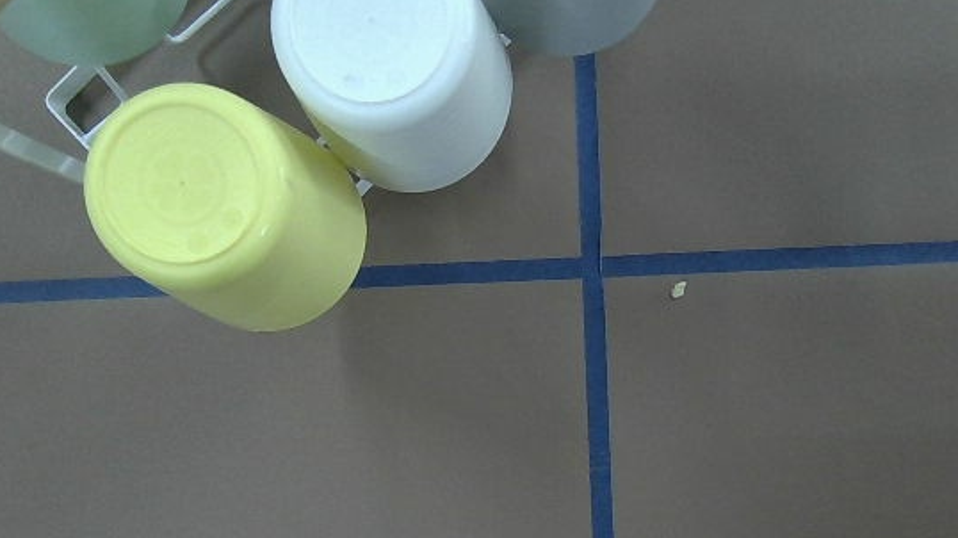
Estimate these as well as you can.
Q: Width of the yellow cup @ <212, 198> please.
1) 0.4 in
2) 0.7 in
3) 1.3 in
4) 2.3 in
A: 4) 2.3 in
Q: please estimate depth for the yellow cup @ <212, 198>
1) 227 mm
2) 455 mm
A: 1) 227 mm
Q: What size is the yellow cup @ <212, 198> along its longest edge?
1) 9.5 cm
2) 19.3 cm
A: 1) 9.5 cm
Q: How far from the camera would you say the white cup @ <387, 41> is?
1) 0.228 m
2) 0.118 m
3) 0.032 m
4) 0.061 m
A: 1) 0.228 m
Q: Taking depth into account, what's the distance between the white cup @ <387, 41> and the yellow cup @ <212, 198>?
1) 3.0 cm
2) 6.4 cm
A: 2) 6.4 cm
